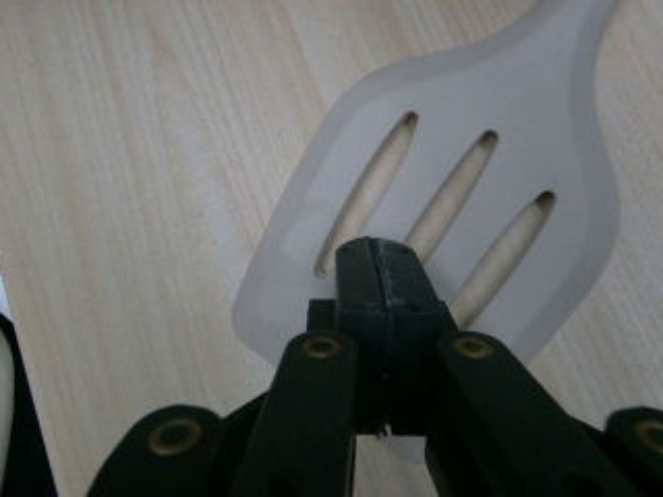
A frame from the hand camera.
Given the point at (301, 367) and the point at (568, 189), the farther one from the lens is the point at (568, 189).
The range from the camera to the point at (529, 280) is 11.0 centimetres.
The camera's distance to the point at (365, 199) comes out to 11.8 centimetres.
